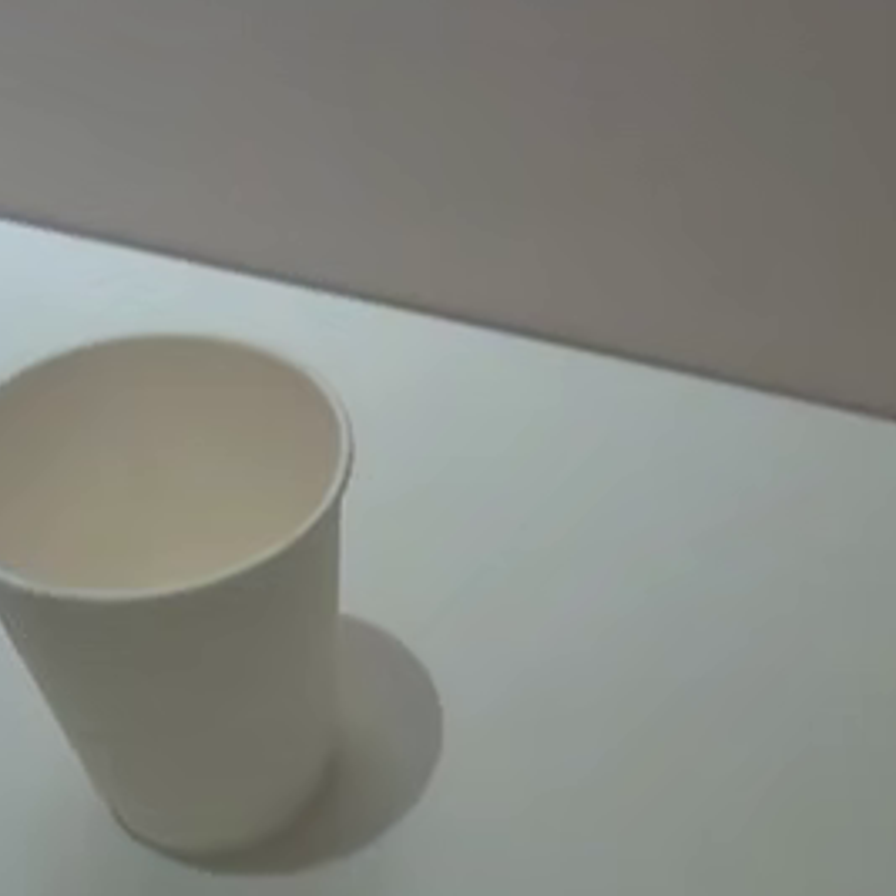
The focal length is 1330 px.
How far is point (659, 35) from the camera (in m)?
0.417
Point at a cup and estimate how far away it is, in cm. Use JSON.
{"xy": [135, 498], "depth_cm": 33.6}
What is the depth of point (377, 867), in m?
0.352
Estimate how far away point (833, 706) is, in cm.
40.4
